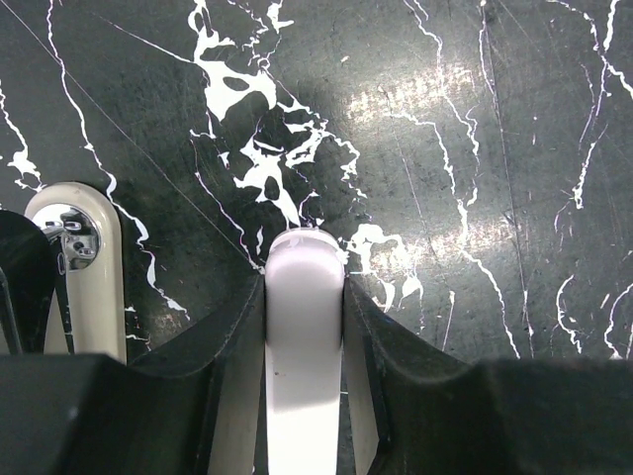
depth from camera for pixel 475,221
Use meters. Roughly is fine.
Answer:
0.16 meters
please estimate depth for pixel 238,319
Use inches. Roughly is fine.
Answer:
4 inches
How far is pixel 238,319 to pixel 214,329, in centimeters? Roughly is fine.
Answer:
1 centimeter
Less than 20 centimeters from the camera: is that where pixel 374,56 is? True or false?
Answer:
true
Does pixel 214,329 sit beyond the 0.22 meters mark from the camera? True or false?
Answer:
false
